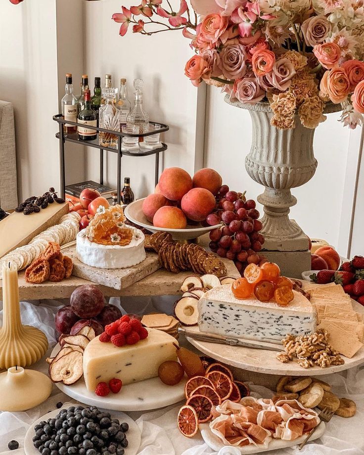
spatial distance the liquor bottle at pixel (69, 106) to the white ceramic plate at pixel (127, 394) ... 2.12 m
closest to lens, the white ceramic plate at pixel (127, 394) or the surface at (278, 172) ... The white ceramic plate at pixel (127, 394)
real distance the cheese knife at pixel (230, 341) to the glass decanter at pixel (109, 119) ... 1.89 m
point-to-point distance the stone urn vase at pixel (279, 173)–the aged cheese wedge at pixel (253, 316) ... 0.45 m
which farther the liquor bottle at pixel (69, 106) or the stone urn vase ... The liquor bottle
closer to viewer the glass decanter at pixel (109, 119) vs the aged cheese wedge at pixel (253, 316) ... The aged cheese wedge
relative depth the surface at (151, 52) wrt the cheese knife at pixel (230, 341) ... 1.79 m
